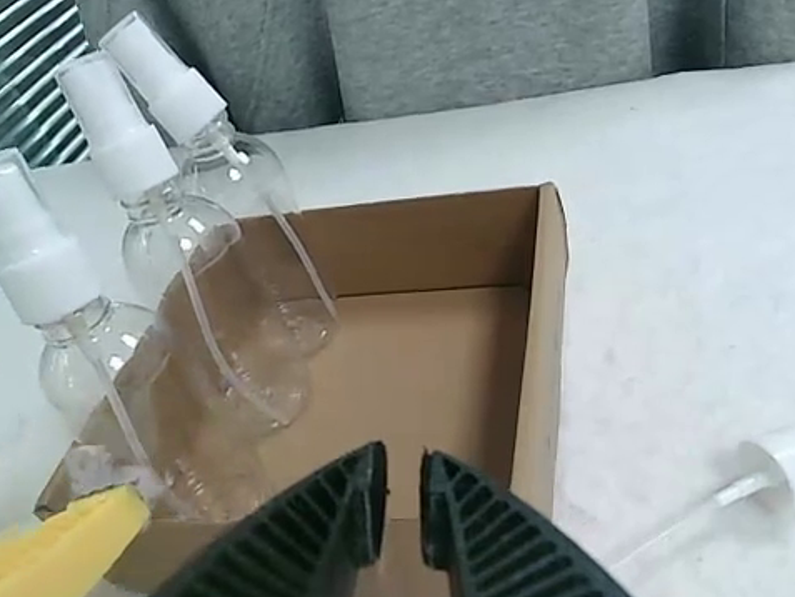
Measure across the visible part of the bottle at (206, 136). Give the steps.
True size ≈ 15.4 cm
Edges: (122, 20), (336, 317)
Apparent size = √((336 - 122)² + (317 - 20)²) = 366 px
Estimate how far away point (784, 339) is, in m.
0.302
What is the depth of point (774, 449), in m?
0.255
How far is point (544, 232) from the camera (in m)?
0.289
